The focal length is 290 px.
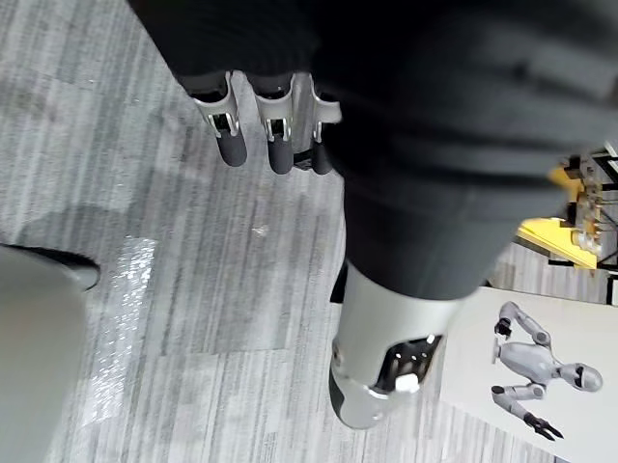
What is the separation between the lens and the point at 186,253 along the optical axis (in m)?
0.58

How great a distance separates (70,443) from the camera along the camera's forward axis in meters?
0.48

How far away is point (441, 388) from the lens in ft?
3.48

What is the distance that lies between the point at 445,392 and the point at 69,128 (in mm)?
1278

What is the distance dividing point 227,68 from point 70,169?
1.885ft

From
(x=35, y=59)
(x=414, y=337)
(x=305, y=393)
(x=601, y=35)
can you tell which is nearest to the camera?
(x=601, y=35)

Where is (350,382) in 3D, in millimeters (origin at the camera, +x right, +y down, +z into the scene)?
(12, 54, 109)

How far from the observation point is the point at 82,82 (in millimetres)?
505

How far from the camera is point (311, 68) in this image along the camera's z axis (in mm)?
66

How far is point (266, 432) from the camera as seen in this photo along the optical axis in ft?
2.25

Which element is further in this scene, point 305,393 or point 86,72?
point 305,393

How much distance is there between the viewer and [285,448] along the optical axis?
2.341 feet

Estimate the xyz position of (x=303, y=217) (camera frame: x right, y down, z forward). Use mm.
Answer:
(-35, -54, 733)

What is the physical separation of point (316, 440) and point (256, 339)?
1.137 ft

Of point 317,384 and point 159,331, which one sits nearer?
point 159,331

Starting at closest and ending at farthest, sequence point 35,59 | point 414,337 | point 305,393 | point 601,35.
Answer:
point 601,35, point 414,337, point 35,59, point 305,393

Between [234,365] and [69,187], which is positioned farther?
[234,365]

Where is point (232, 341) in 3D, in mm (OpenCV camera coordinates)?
(-186, 224, 633)

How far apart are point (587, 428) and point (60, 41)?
1.44 metres

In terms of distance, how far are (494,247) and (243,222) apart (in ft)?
2.00

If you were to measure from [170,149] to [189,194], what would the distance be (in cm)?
9.7

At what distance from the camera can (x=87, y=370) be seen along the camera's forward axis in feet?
1.62

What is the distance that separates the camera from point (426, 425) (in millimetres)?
1096
